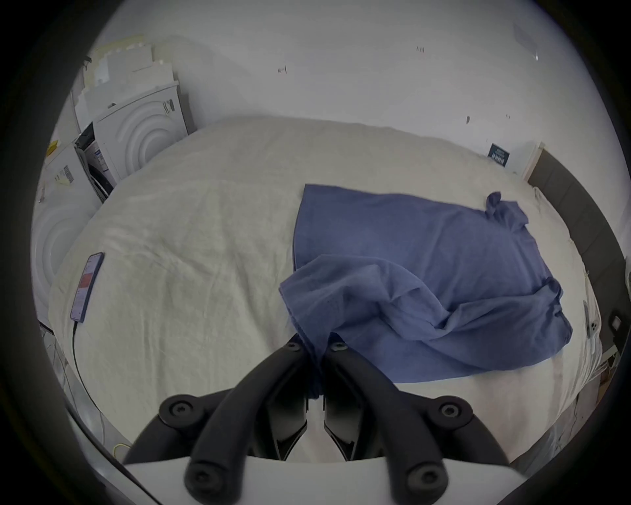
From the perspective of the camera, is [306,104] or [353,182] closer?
[353,182]

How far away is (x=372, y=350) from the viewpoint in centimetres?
16.4

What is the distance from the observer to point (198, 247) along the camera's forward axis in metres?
0.246

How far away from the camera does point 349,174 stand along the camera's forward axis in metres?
0.370

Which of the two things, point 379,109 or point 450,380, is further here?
point 379,109

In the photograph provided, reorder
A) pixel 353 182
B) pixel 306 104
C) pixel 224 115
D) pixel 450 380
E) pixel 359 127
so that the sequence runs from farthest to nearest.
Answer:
pixel 224 115, pixel 306 104, pixel 359 127, pixel 353 182, pixel 450 380

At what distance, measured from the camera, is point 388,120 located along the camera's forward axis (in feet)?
2.430

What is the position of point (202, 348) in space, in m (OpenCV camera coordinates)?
(-0.126, 0.106, 0.165)

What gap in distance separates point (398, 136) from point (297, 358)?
0.855m

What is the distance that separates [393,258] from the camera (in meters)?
0.237

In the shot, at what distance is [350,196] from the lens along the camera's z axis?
315 millimetres

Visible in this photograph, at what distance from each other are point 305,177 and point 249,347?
1.039 ft

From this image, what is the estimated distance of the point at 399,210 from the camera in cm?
29.6

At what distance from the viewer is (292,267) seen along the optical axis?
0.232m

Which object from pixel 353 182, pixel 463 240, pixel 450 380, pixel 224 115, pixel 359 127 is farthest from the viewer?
pixel 224 115

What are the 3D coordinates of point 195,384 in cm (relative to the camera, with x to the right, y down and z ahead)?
(-12.9, 14.1, 14.0)

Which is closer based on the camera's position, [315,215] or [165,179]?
[315,215]

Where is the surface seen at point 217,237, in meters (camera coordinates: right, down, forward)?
(-0.150, -0.023, 0.257)

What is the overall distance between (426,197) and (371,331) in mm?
315

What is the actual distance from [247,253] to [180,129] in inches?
43.15

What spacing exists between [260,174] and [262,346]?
13.13 inches

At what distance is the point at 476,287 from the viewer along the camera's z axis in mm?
210

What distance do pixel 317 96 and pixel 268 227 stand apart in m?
0.863
